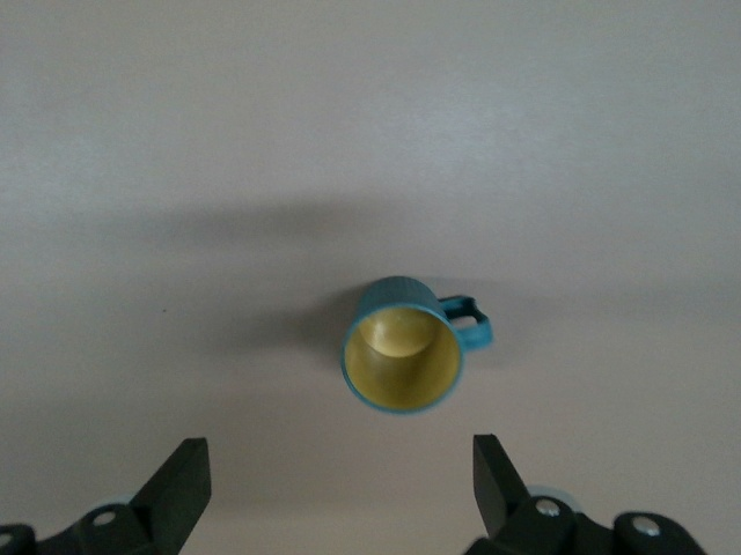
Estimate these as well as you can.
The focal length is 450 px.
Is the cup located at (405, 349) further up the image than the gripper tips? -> Yes
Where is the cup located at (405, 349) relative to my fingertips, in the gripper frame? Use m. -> 0.042 to the right / 0.030 down / 0.231 forward
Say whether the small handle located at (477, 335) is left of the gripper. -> No
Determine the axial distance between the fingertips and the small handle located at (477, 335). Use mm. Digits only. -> 168
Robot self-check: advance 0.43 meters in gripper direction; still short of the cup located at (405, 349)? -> No
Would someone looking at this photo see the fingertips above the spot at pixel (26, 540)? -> Yes
